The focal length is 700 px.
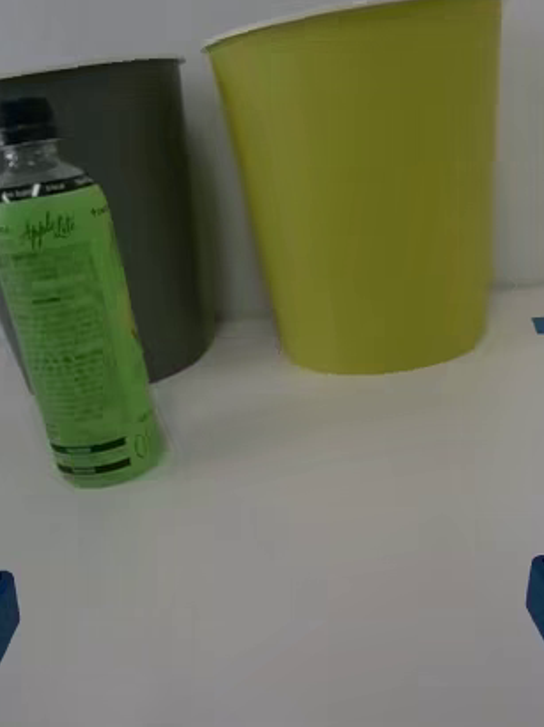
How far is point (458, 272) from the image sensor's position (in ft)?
1.548

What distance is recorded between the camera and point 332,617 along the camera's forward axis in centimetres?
26.7

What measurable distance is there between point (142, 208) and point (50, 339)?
0.553ft

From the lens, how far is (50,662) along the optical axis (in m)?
0.266

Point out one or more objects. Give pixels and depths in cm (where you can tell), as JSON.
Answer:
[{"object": "gray bin", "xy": [117, 204]}, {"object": "light green bin", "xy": [369, 179], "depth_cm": 43.4}]

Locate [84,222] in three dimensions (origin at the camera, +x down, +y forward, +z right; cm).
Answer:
(-7.0, 34.8, -9.4)

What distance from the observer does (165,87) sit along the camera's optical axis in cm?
49.6

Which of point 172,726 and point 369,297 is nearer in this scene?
point 172,726

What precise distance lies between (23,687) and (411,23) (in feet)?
1.251

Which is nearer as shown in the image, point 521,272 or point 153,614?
point 153,614

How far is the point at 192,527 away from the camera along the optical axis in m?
0.342

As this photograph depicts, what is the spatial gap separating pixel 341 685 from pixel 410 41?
339mm

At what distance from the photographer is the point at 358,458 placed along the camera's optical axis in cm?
38.2

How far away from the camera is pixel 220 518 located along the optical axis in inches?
13.57

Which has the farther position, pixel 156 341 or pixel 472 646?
pixel 156 341

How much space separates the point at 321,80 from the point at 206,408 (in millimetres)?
221

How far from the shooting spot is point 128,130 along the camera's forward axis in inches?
18.45

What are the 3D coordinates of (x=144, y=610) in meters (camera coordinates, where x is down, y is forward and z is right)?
(0.103, 0.287, -0.053)
